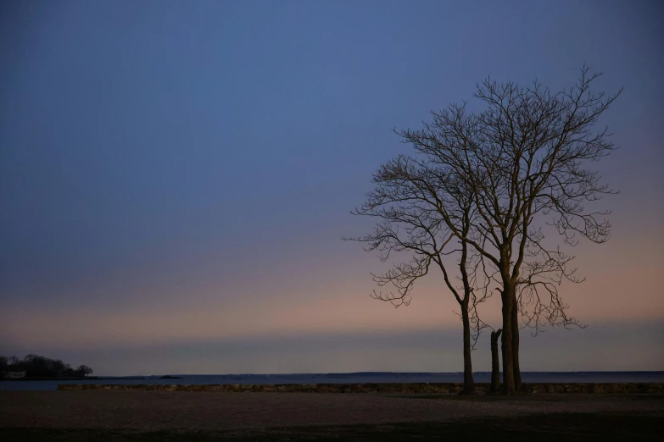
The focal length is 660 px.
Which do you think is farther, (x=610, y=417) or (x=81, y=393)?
(x=81, y=393)

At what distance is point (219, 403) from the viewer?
1658 centimetres

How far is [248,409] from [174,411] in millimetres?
1676

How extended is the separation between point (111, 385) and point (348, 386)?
371 inches

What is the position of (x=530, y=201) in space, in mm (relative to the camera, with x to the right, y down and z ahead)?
(6706, -645, 22234)

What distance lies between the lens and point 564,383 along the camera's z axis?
24516mm

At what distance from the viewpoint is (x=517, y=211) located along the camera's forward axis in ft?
72.8

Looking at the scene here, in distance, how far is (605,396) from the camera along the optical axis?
21.6 metres

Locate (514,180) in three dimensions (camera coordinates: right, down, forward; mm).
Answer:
(6144, -1357, 22172)

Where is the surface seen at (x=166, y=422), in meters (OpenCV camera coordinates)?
(-3.35, 4.07, 13.31)

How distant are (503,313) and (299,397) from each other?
24.4 feet

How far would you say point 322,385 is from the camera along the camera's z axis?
26219 mm

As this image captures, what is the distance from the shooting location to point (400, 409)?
1520cm

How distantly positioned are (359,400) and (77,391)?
1066 cm

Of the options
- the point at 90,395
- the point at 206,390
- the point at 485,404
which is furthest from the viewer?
the point at 206,390

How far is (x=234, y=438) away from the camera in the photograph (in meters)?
11.0

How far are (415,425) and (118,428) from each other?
5.62 m

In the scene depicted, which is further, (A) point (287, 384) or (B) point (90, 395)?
(A) point (287, 384)

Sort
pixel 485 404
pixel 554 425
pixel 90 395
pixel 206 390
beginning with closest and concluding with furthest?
pixel 554 425 < pixel 485 404 < pixel 90 395 < pixel 206 390

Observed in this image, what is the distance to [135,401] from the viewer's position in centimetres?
1741

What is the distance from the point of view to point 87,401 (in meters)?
17.4

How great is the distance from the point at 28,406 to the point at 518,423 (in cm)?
1174

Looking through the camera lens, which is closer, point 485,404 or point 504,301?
point 485,404
